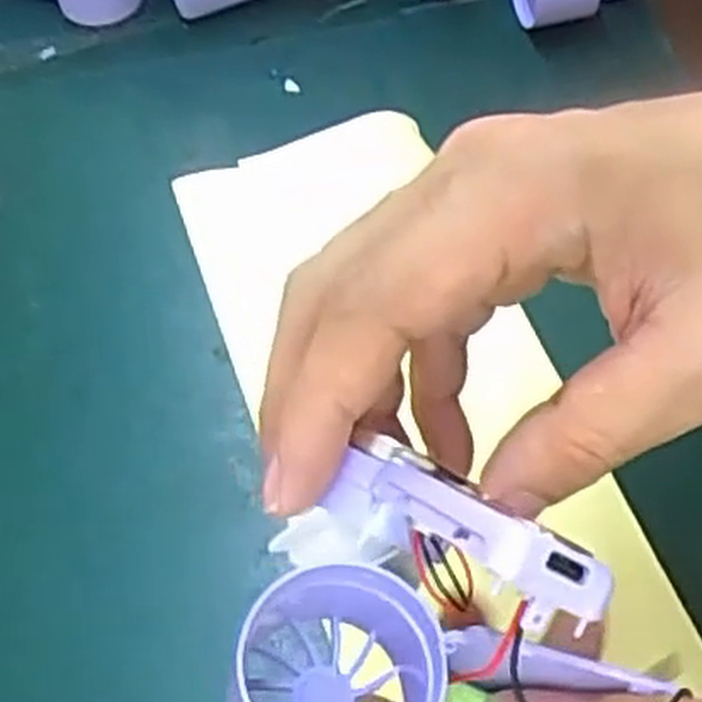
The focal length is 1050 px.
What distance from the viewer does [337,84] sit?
0.461 metres

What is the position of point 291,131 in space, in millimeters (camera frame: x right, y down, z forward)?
(-25, -93, 447)

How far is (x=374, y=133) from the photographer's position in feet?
1.436

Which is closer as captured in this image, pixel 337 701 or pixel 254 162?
pixel 337 701

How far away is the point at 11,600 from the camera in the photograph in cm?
34.1

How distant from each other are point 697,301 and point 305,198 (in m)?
0.247

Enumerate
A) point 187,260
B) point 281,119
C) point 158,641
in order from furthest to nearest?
point 281,119
point 187,260
point 158,641

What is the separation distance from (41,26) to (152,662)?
303mm

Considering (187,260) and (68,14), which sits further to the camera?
(68,14)

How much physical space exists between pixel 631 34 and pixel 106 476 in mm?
300

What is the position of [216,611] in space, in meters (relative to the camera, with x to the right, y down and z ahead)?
(-0.042, 0.082, 0.335)

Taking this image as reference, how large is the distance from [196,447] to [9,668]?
90mm

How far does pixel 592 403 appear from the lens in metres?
0.218

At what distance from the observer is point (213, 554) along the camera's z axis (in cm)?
34.6

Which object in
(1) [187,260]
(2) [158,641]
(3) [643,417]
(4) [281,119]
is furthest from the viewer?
(4) [281,119]

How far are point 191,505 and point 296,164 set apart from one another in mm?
155

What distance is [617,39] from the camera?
468 mm

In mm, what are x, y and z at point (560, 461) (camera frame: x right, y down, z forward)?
(44, 23, 221)

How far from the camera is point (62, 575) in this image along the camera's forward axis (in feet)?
1.131

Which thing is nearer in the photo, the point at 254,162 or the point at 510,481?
the point at 510,481

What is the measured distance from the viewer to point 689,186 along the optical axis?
20.9cm

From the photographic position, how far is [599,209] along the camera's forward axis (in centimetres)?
20.6

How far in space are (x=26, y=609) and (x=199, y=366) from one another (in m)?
0.101
